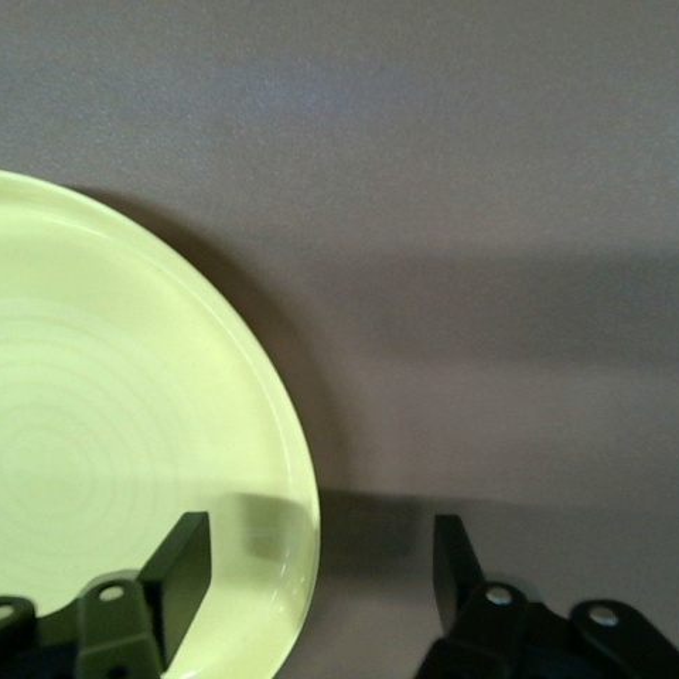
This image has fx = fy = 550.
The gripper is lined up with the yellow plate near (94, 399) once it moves 7 cm to the left and 4 cm up.
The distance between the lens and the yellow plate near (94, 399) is 16 cm.
